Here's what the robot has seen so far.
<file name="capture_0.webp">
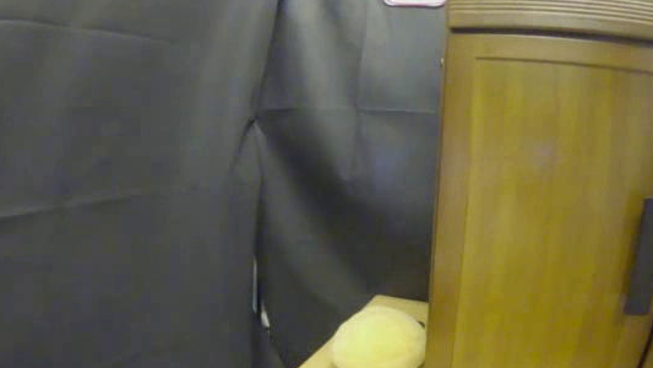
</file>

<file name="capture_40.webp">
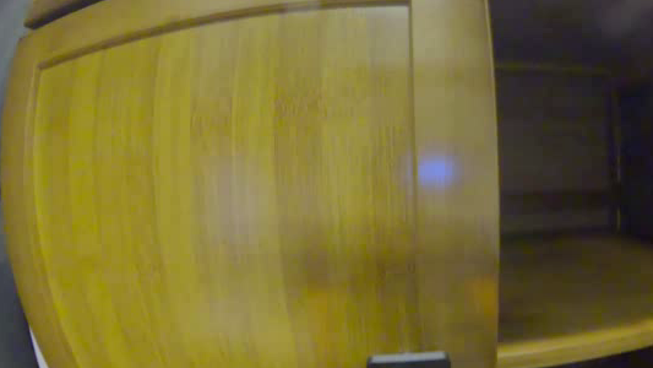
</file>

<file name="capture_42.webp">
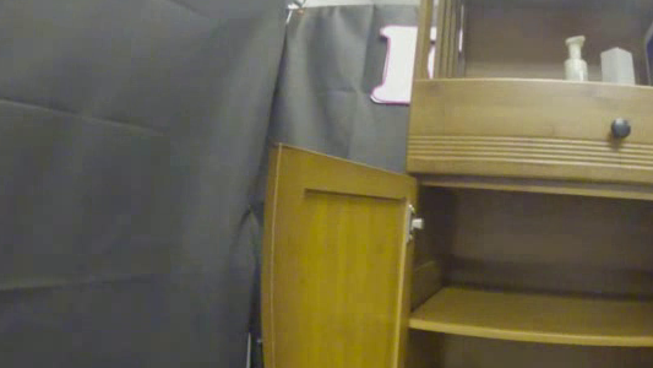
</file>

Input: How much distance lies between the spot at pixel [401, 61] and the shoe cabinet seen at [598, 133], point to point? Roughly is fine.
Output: 86 centimetres
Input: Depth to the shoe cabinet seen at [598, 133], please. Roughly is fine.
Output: 37 centimetres
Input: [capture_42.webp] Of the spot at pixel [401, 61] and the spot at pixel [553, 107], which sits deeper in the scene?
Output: the spot at pixel [401, 61]
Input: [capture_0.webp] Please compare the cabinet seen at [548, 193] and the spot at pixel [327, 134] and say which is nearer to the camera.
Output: the cabinet seen at [548, 193]
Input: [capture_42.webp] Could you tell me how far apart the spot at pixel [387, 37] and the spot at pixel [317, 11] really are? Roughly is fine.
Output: 31 centimetres
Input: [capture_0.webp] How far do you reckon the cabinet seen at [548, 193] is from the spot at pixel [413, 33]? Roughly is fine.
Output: 78 centimetres
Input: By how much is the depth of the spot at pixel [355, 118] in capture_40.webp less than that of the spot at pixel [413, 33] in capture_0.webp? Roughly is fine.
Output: 85 centimetres
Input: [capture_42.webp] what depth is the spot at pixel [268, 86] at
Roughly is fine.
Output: 128 centimetres
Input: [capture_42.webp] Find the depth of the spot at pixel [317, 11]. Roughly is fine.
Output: 130 centimetres
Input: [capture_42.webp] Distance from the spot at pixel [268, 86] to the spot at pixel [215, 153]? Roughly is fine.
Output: 35 centimetres
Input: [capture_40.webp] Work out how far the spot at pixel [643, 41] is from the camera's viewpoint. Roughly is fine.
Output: 22 centimetres
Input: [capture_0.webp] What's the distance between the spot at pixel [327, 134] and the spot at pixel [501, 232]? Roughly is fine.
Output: 71 centimetres
